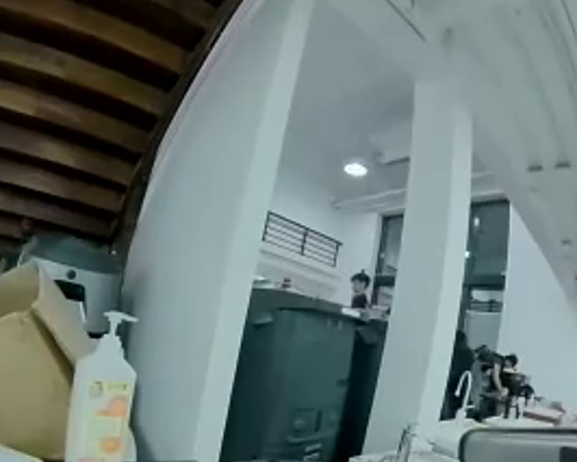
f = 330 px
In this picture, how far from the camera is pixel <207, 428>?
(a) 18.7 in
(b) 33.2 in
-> (b)
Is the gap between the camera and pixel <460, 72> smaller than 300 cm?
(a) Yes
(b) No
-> (a)
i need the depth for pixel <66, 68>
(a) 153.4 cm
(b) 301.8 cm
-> (a)
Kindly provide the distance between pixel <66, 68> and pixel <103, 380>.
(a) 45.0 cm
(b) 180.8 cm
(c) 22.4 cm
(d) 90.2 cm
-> (b)
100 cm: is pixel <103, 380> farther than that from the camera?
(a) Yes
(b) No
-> (b)
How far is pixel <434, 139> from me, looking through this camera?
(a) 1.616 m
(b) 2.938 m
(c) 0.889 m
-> (a)
